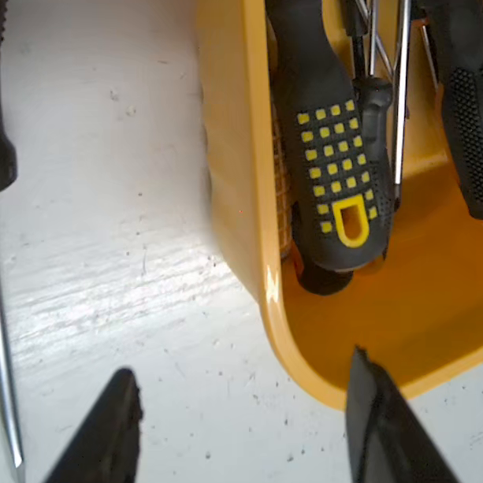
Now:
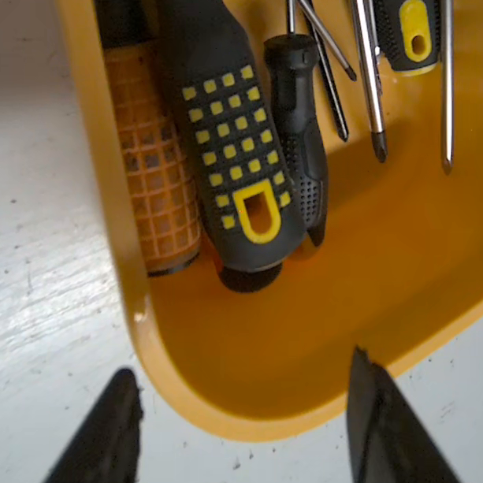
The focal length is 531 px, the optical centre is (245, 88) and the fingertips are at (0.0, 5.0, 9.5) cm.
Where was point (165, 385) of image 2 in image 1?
[288, 359]
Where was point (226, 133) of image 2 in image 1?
[331, 153]
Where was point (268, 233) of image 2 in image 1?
[358, 240]
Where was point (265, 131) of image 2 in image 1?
[360, 155]
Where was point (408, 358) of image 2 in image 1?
[438, 374]
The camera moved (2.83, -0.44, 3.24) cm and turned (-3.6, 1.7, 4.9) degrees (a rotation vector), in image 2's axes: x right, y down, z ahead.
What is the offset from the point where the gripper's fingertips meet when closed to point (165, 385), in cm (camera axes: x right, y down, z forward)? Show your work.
Match in image 1: (288, 359)
Lens distortion: small
Without the rotation = (288, 359) rotated by (3.6, -1.7, -4.9) degrees = (292, 314)
Parallax in x = 292 - 165 = 127 px
Pixels from centre = 292 - 245 = 47 px
Depth = (focal length * move right - pixels from centre * move ahead) / parallax = (531 * 2.83 - 47 * 3.24) / 127 = (1502.73 - 152.28) / 127 = 1350.45 / 127 = 10.6 cm
Right of the camera ~ -1.6 cm
Down from the camera ~ 5.6 cm
From the fingertips = (right, down, depth) - fingertips = (-1.6, 5.6, 10.6) - (0.0, 5.0, 9.5) = (-1.6, 0.6, 1.1) cm
Between the fingers? maybe
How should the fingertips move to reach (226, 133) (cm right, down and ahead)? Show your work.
Match in image 1: (331, 153)
Lens distortion: small
Without the rotation = (331, 153) rotated by (3.6, -1.7, -4.9) degrees = (318, 112)
Parallax in x = 318 - 226 = 92 px
Pixels from centre = 318 - 245 = 73 px
Depth = (focal length * move right - pixels from centre * move ahead) / parallax = (531 * 2.83 - 73 * 3.24) / 92 = (1502.73 - 236.52) / 92 = 1266.21 / 92 = 13.8 cm
Right of the camera = (x - centre x) * depth / focal length = (226 - 245) * 13.8 / 531 = -0.5 cm
Down from the camera = (y - centre y) * depth / focal length = (133 - 88) * 13.8 / 531 = 1.2 cm
From the fingertips = (right, down, depth) - fingertips = (-0.5, 1.2, 13.8) - (0.0, 5.0, 9.5) = (-0.5, -3.8, 4.3) cm
Between the fingers? no
